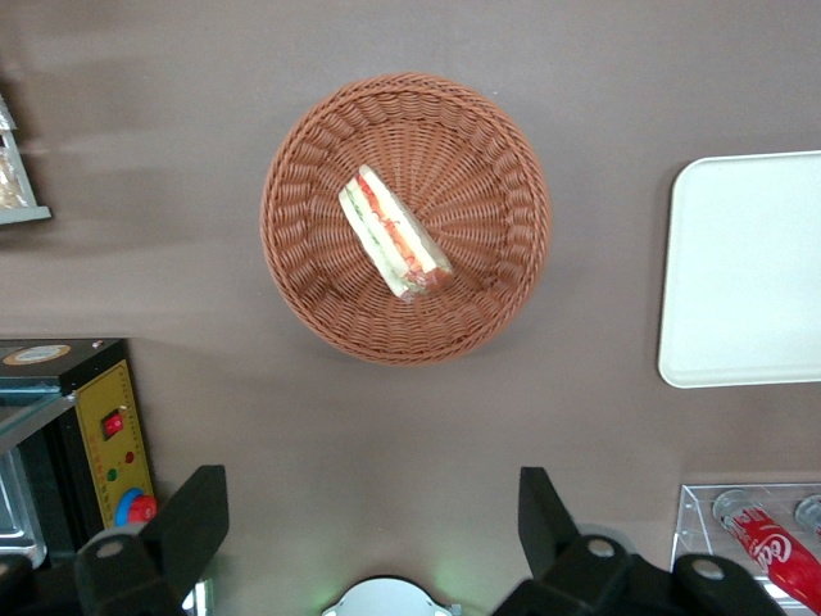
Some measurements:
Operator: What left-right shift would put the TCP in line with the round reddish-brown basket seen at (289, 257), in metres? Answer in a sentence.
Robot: Lining my fingers up with the round reddish-brown basket seen at (289, 257) takes a sideways move of 0.118 m left.
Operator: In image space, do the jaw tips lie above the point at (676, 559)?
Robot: Yes.
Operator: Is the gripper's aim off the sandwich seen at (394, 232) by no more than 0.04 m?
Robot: no
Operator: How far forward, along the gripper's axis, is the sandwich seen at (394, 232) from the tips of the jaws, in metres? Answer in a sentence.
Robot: To be level with the sandwich seen at (394, 232), the gripper must still advance 0.314 m.
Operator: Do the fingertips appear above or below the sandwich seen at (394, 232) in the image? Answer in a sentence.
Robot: The fingertips appear below the sandwich seen at (394, 232) in the image.
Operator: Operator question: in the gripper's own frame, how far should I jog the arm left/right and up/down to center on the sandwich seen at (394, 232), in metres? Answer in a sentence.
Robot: The in-plane displacement from the gripper axis to the sandwich seen at (394, 232) amounts to 0.004 m left and 0.077 m up.
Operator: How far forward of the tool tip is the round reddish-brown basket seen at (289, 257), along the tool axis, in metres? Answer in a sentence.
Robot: The approach depth from the fingertips to the round reddish-brown basket seen at (289, 257) is about 0.380 m.
